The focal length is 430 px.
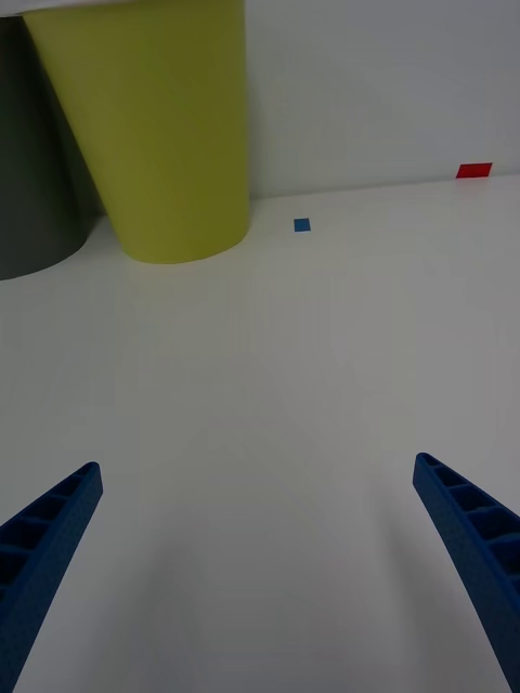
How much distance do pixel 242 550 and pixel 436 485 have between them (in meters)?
0.11

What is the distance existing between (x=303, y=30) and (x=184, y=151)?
0.22 meters

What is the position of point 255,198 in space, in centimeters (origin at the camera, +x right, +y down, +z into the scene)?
(-0.1, -21.0, 59.1)

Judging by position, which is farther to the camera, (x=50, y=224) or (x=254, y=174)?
(x=254, y=174)

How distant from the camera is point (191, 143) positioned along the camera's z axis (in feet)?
1.28

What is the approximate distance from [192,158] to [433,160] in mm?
342

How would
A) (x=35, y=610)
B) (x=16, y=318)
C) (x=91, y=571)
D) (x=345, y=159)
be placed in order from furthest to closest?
(x=345, y=159)
(x=16, y=318)
(x=91, y=571)
(x=35, y=610)

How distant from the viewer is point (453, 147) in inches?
21.48

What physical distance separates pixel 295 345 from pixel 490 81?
1.417 feet

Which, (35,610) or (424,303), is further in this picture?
(424,303)

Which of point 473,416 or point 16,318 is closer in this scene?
point 473,416

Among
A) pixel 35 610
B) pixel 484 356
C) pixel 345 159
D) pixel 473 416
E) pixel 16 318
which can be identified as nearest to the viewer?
pixel 35 610

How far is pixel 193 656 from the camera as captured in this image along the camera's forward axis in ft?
0.58

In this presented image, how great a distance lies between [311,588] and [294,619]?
0.58 inches

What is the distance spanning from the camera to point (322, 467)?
0.788ft

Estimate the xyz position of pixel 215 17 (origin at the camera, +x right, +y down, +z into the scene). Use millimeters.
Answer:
(-32, -266, 336)

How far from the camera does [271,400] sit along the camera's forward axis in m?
0.29

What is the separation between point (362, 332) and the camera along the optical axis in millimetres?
335

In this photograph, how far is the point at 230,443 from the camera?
26.3cm

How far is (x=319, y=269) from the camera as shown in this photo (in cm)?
41.9

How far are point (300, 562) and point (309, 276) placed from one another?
10.75 inches

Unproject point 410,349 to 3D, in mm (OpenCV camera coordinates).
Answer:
(114, 0, 314)

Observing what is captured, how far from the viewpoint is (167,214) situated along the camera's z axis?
43.1cm
